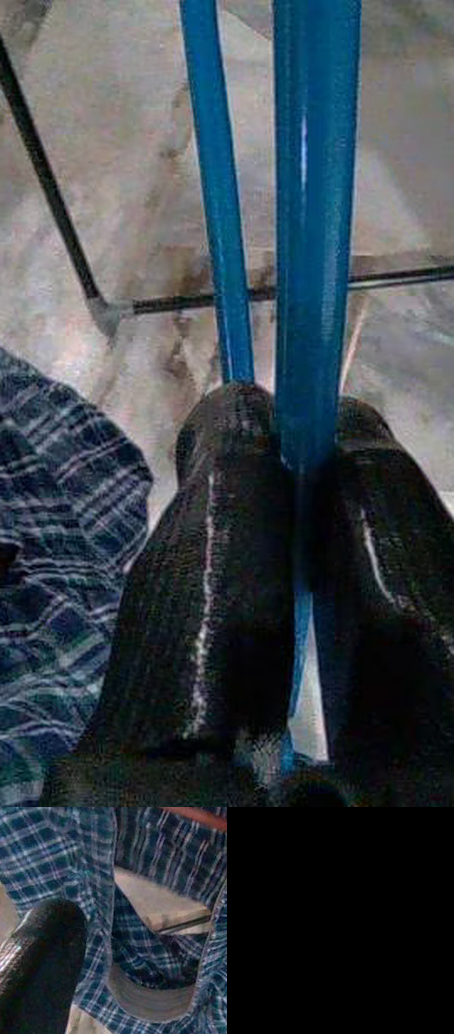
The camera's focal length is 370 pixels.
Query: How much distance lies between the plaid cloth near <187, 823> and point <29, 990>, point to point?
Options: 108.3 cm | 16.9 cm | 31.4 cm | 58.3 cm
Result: 16.9 cm
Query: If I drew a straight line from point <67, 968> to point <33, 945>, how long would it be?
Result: 1.6 cm
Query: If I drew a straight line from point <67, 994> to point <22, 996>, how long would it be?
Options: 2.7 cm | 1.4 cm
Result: 2.7 cm
